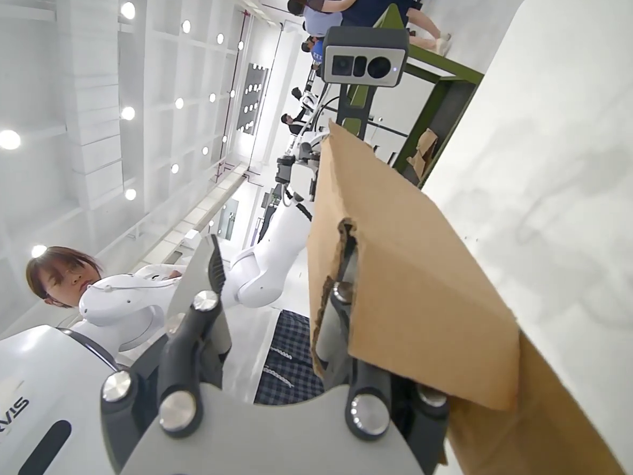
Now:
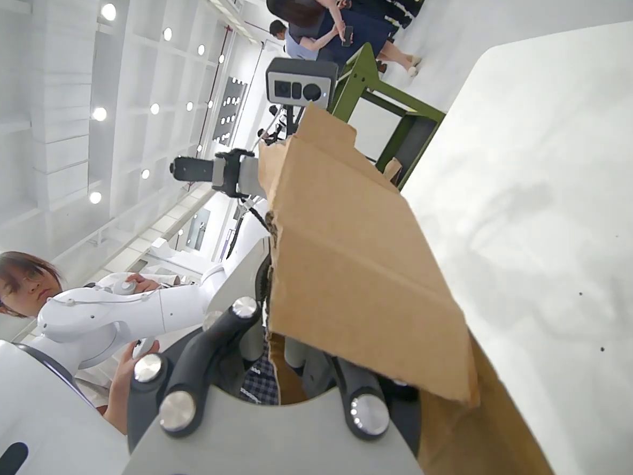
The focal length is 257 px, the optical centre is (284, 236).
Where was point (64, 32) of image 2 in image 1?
[88, 35]
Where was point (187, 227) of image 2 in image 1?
[217, 218]
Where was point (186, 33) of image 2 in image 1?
[204, 24]
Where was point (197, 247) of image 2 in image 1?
[228, 237]
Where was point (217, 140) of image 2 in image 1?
[241, 130]
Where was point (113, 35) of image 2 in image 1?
[134, 33]
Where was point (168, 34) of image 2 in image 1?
[186, 26]
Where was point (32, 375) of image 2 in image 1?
[75, 357]
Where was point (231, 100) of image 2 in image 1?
[253, 87]
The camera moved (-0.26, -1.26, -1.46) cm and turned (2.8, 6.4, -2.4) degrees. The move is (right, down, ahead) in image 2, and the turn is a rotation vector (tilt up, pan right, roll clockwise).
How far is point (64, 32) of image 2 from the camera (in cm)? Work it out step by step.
Match in image 1: (88, 35)
Lens distortion: too large to triangulate
Depth by eye ≈ 291.2 cm
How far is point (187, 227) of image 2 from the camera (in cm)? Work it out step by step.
Match in image 1: (217, 218)
Lens distortion: small
Corrected for the turn = (217, 218) rotated by (-2.8, -6.4, 2.4) degrees = (186, 227)
Shift in x = 186 − 187 = -1 px, too small to triangulate
Depth by eye ≈ 605.6 cm
